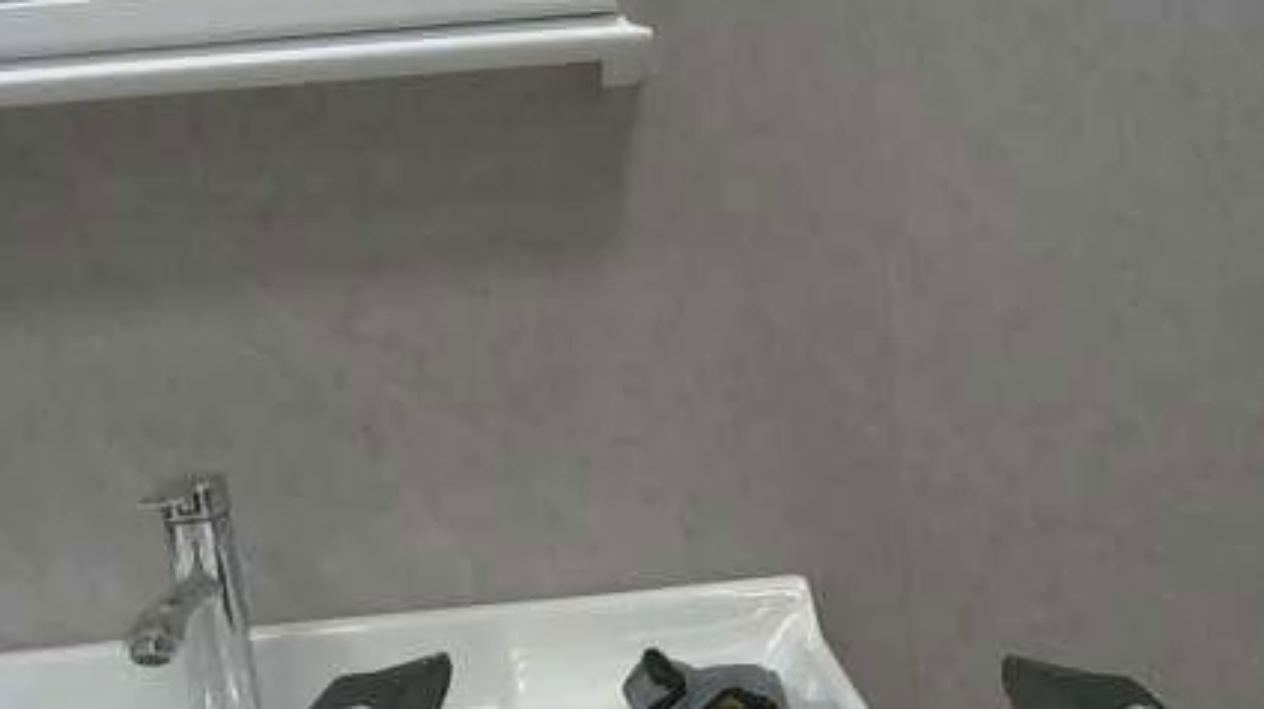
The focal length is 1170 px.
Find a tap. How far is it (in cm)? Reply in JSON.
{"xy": [192, 522], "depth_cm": 74.0}
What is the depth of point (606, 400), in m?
0.85
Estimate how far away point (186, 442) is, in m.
0.83
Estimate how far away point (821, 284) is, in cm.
85.2
